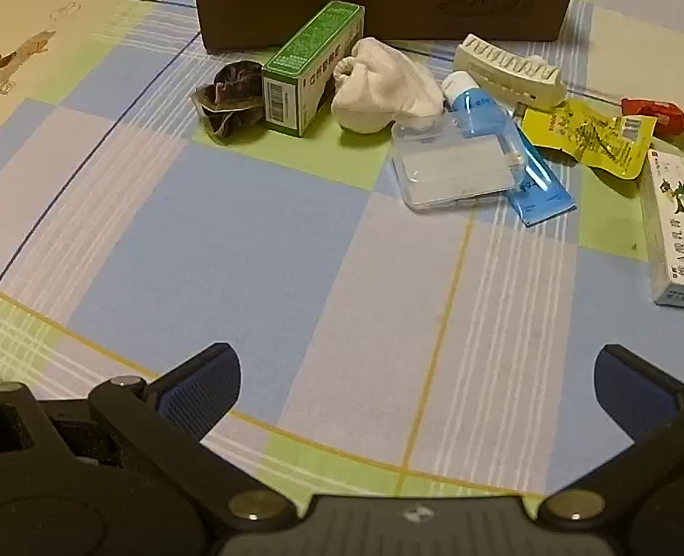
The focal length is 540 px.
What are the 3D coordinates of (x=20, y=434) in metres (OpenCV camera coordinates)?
(-0.058, 0.029, 0.083)

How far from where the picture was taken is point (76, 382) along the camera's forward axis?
29.2cm

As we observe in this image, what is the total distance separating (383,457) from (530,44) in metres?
0.398

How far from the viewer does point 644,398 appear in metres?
0.103

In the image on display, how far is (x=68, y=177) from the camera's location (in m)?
0.374

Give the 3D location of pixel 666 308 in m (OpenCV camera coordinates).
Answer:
(0.212, 0.025, 0.315)

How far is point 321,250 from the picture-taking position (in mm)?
343

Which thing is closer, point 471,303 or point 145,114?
point 471,303

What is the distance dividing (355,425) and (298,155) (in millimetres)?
198

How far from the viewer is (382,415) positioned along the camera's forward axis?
286 mm

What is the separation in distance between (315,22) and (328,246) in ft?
0.597

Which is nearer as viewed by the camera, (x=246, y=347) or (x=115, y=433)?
(x=115, y=433)

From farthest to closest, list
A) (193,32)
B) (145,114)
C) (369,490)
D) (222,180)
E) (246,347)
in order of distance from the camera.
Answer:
(193,32) → (145,114) → (222,180) → (246,347) → (369,490)

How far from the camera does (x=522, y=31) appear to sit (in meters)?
0.452

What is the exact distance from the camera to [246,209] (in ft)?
1.180

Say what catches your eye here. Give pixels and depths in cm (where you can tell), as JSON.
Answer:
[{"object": "green carton", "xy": [311, 71], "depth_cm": 36.5}, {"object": "clear plastic case", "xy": [457, 166]}]

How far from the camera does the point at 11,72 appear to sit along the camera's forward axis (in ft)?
2.864

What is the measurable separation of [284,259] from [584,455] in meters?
0.212
